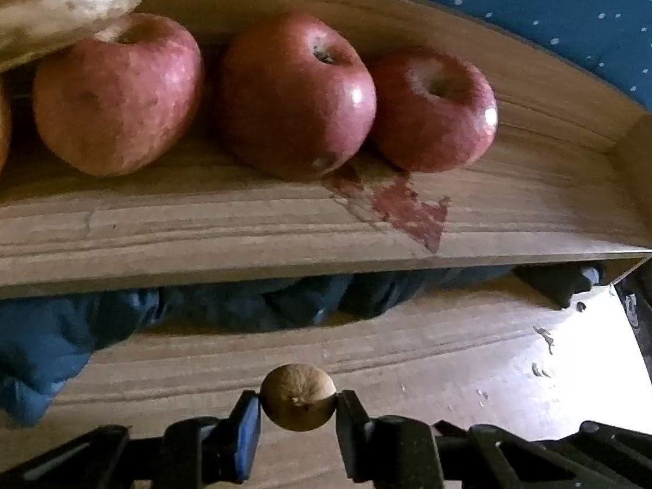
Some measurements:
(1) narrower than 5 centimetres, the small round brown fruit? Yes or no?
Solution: Yes.
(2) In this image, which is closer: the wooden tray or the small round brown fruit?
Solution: The small round brown fruit.
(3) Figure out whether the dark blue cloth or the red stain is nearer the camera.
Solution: The dark blue cloth.
